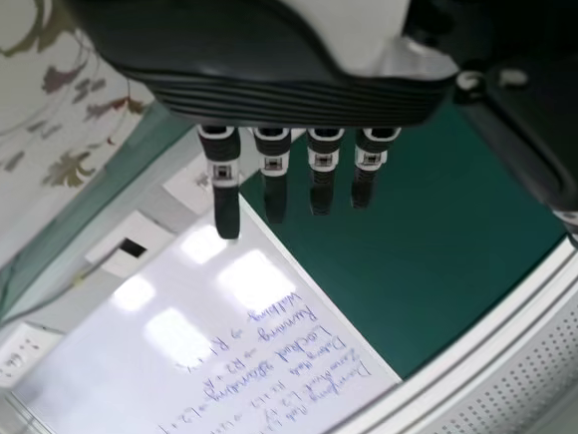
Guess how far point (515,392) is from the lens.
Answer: Estimated at 68.4 cm.
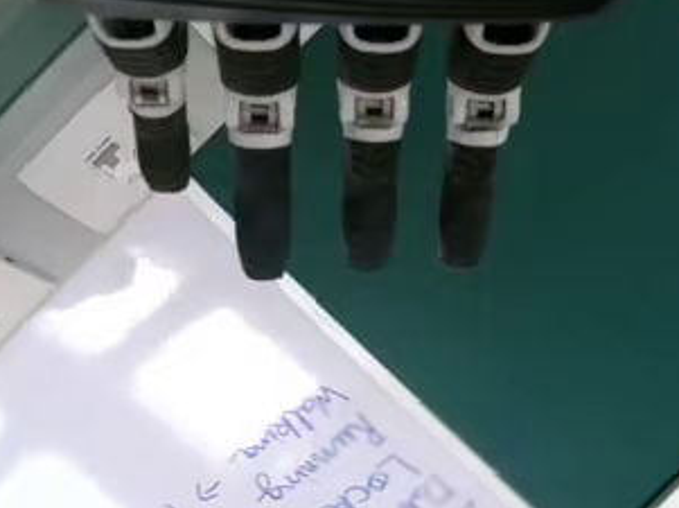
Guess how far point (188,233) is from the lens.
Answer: Estimated at 60.6 cm.
